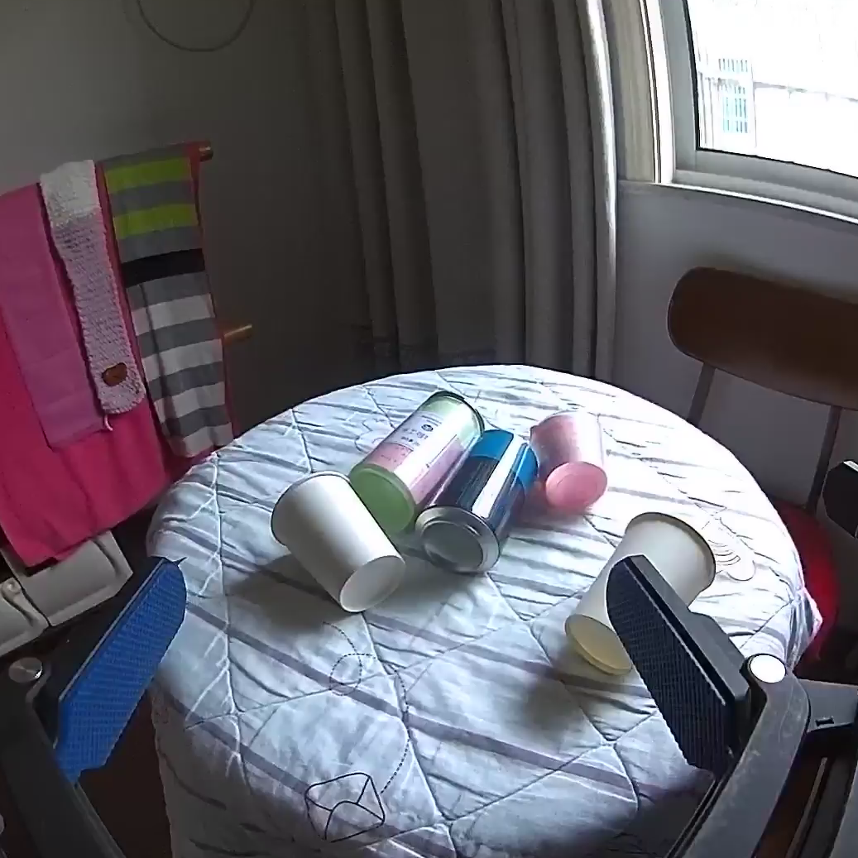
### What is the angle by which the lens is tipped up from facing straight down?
~60 degrees

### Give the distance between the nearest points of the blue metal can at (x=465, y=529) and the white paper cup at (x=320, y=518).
~2.5 cm

